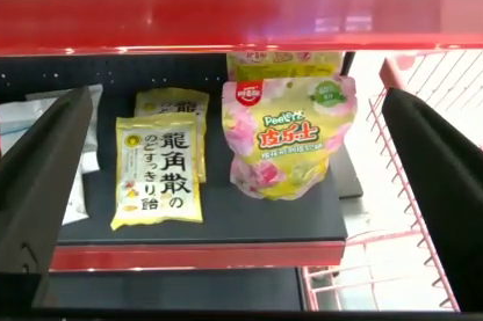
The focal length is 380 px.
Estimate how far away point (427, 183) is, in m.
0.100
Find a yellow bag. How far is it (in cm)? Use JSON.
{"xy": [156, 170], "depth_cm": 58.0}
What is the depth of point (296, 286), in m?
0.857
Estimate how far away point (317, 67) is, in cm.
55.3
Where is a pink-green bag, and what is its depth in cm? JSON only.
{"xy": [287, 136], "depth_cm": 49.5}
